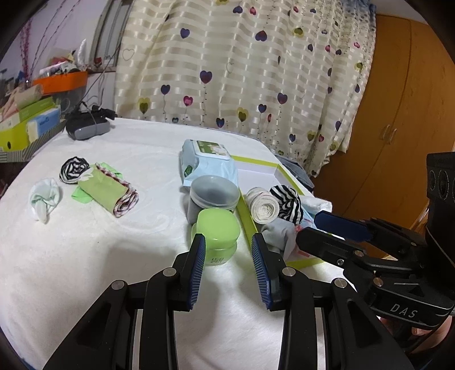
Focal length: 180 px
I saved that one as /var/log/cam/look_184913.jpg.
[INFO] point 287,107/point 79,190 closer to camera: Point 79,190
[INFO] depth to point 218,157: 303 millimetres
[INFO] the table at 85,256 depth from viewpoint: 155 millimetres
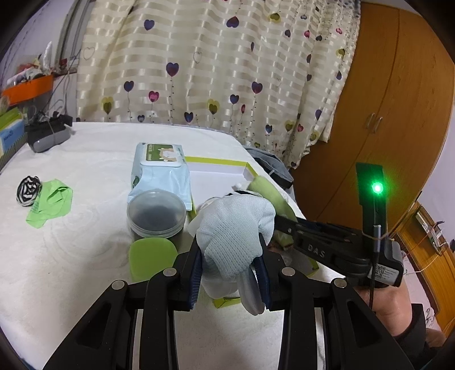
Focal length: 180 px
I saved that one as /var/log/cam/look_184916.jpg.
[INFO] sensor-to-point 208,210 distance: 102 millimetres
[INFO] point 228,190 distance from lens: 354 millimetres
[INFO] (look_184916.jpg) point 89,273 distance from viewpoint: 145 millimetres
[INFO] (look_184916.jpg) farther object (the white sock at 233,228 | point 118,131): Point 118,131
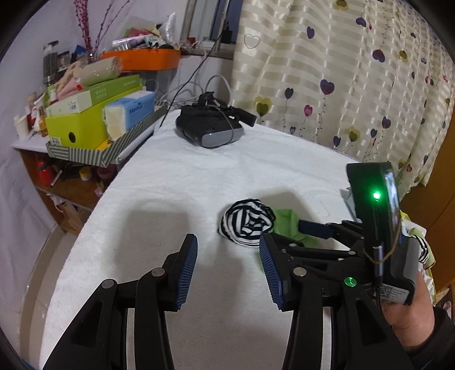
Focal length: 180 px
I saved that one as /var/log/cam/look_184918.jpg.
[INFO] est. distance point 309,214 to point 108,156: 368 millimetres
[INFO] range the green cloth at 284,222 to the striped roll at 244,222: 59 millimetres
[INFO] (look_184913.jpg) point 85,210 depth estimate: 207 millimetres
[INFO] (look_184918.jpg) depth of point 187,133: 332 millimetres
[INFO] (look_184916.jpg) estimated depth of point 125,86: 505 millimetres
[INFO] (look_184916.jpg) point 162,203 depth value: 200 millimetres
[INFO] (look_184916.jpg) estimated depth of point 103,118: 527 millimetres
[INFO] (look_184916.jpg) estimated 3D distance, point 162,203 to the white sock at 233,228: 134 millimetres
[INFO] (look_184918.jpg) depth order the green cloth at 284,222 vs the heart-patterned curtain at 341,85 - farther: The heart-patterned curtain
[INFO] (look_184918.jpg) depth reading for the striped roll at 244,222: 203 millimetres
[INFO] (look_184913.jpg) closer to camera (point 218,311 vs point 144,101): Point 218,311
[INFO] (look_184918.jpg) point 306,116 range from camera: 612 millimetres
